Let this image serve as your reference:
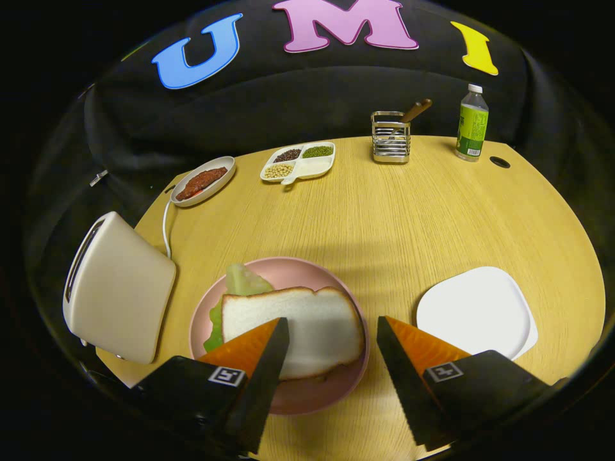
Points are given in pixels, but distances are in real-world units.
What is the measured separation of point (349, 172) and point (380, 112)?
184 millimetres

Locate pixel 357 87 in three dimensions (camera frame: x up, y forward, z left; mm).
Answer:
(458, 438, -118)

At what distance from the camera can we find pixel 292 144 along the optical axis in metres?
0.62

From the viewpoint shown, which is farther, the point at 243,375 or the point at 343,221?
the point at 343,221

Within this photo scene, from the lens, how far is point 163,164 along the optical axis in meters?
0.68

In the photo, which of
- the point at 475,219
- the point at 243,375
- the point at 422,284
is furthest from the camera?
the point at 475,219

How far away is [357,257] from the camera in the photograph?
257mm

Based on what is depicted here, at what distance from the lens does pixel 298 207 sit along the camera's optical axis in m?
0.36

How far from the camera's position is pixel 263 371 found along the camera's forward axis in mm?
83

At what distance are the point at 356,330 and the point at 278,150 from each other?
58.4 centimetres

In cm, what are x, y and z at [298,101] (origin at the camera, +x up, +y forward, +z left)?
(42.3, 49.4, 3.9)

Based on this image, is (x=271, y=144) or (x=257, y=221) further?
(x=271, y=144)

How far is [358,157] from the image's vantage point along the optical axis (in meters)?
0.44

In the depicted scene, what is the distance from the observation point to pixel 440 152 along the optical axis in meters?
0.39

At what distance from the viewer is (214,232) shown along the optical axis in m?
0.38

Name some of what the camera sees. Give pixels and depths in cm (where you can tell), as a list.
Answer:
- white tray [475, 310]: 15.0 cm
- wooden handle [417, 110]: 25.2 cm
- bottle [472, 123]: 26.8 cm
- pink plate [302, 397]
- leafy greens [241, 282]: 21.0 cm
- toaster [120, 298]

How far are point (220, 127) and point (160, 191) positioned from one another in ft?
1.62

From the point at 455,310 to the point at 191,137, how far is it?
2.794 ft
